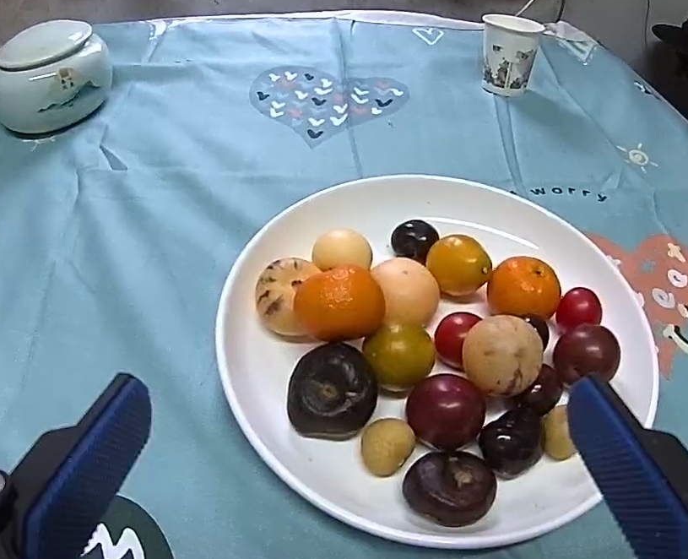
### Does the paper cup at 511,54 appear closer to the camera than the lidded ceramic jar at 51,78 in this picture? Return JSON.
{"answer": false}

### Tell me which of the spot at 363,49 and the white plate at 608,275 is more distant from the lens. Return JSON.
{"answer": "spot at 363,49"}

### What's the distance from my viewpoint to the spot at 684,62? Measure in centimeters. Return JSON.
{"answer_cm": 106.3}

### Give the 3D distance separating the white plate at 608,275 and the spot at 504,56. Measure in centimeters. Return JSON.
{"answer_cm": 31.3}

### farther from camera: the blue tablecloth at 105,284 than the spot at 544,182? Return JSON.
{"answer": false}

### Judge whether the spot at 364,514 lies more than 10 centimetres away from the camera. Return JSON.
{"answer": true}

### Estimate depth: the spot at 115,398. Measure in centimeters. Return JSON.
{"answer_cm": 9.8}

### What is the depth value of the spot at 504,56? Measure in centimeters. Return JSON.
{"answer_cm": 51.3}

